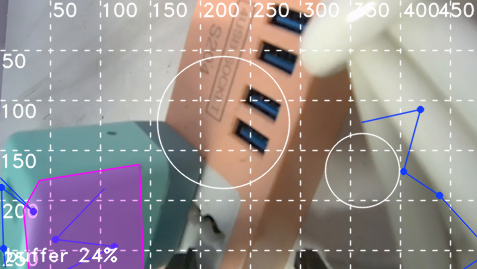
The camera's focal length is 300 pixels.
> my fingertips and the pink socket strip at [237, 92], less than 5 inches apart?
yes
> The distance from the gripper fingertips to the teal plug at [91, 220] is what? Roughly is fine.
2 inches
